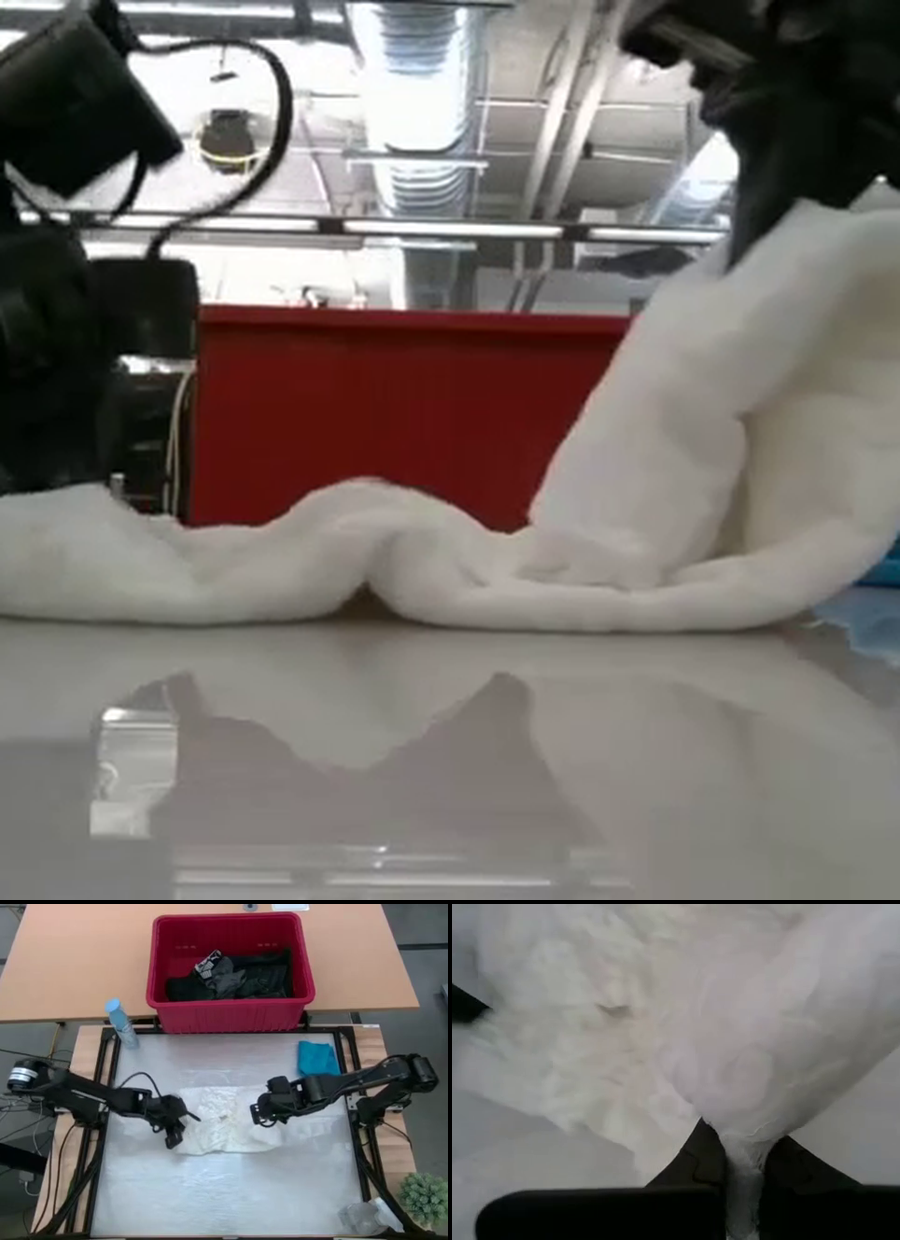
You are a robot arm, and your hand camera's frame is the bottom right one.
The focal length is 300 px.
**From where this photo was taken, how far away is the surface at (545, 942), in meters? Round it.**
0.29 m

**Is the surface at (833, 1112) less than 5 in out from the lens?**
no

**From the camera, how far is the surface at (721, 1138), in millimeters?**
80 mm

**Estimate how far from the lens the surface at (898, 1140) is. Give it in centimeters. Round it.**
20 cm

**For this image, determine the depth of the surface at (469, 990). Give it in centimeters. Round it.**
33 cm

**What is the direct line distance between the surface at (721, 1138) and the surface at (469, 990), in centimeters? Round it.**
35 cm

